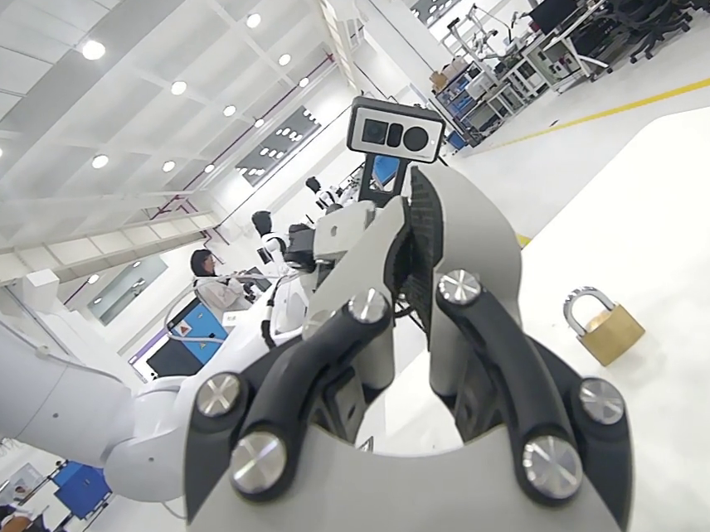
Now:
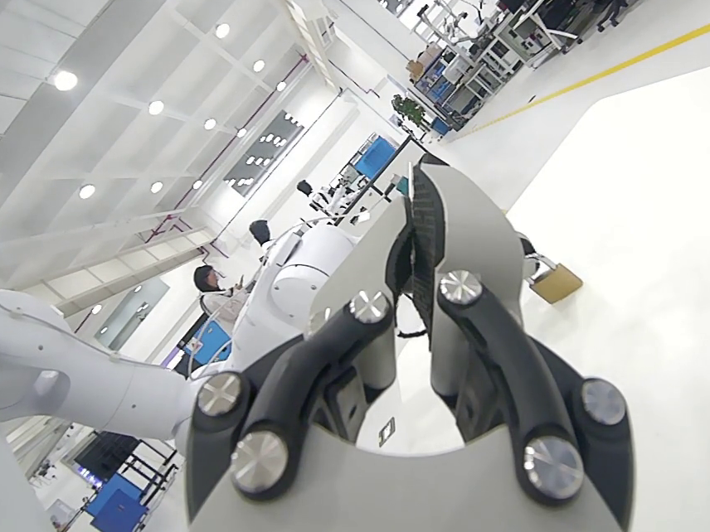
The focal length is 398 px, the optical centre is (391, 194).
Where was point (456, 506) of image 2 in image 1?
on the gripper
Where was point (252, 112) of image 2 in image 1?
[272, 104]
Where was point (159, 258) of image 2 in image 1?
[161, 237]
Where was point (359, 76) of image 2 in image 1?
[382, 81]
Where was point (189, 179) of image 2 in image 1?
[201, 162]
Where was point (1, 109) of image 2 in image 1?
[26, 70]
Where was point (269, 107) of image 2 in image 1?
[290, 101]
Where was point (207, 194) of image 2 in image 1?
[217, 179]
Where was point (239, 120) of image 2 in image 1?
[258, 110]
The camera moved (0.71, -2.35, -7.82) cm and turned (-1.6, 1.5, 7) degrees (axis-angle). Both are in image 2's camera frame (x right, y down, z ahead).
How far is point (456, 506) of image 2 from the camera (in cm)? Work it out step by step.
Same point in image 1: it moves with the camera, so can't triangulate
Estimated depth ≈ 5.3 cm
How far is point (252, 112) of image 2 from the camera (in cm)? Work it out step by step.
Same point in image 1: (272, 104)
Lens distortion: small
Without the rotation = (272, 104) rotated by (1.6, -1.5, -7) degrees = (249, 108)
Shift in y = 108 − 112 = -4 px, too small to triangulate
Estimated depth ≈ 647.6 cm
